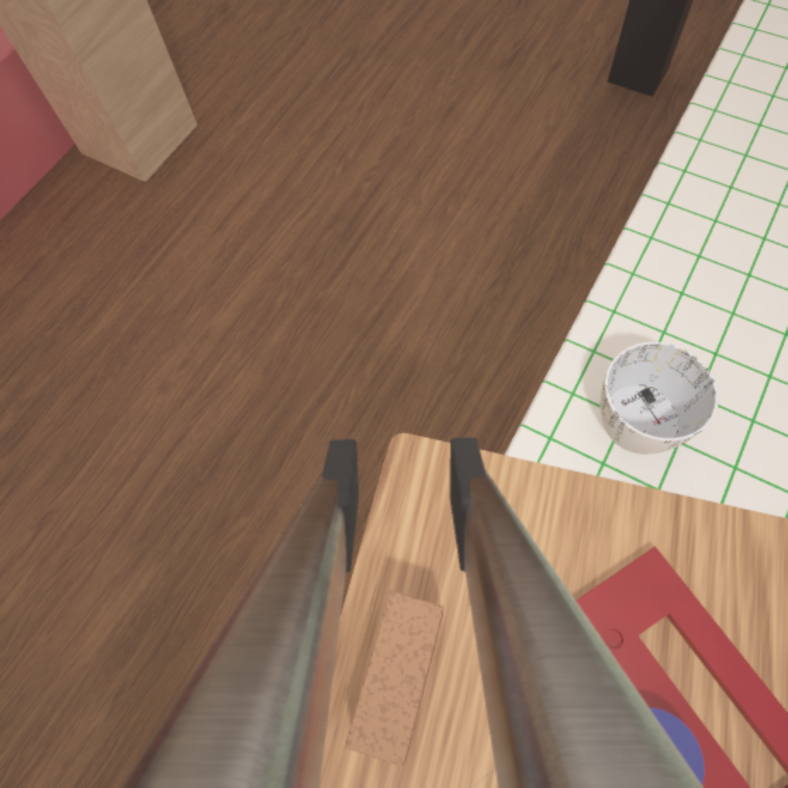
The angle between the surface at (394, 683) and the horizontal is 0 degrees.
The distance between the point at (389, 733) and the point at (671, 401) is 29.6 cm.
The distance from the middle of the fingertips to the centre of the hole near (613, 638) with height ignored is 11.7 cm.
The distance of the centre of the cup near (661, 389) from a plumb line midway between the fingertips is 21.3 cm.
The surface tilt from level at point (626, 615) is 0 degrees.
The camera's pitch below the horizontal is 65 degrees.
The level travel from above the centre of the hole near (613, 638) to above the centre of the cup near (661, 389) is 15.5 cm.
